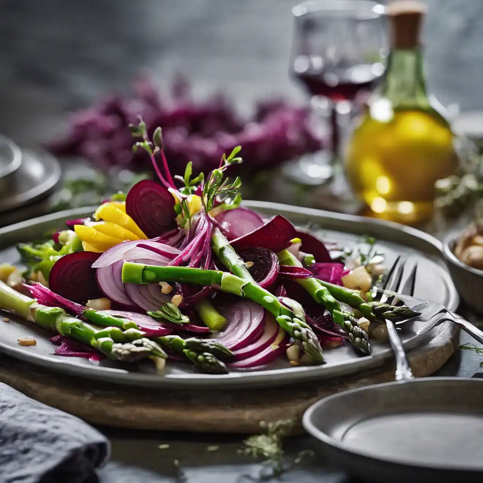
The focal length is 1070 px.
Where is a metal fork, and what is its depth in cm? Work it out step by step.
Pixel: (389, 324)
Opposite edges: (397, 257), (399, 379)
Size in pixels = √((399 − 397)² + (379 − 257)²) = 122 px
Physical size ≈ 8.3 cm
Distance from the camera = focal length × physical size ÷ size in pixels = 1070 × 8.3 ÷ 122 = 72.8 cm
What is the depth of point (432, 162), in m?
0.997
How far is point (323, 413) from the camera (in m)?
0.603
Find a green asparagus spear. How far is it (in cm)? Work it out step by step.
Pixel: (229, 287)
Opposite edges: (125, 262), (318, 340)
Size in pixels = √((318 − 125)² + (340 − 262)²) = 208 px
Physical size ≈ 13.3 cm
Distance from the camera = focal length × physical size ÷ size in pixels = 1070 × 13.3 ÷ 208 = 68.4 cm
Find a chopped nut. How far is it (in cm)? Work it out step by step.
Pixel: (357, 279)
Opposite edges: (341, 279), (371, 279)
Size in pixels = 371 − 341 = 30 px
Physical size ≈ 2.2 cm
Distance from the camera = focal length × physical size ÷ size in pixels = 1070 × 2.2 ÷ 30 = 78.5 cm
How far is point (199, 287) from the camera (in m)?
0.712
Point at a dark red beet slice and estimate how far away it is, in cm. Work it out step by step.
Pixel: (268, 236)
Opposite edges: (231, 245), (295, 228)
Size in pixels = √((295 − 231)² + (245 − 228)²) = 66 px
Physical size ≈ 4.5 cm
Distance from the camera = focal length × physical size ÷ size in pixels = 1070 × 4.5 ÷ 66 = 73.0 cm
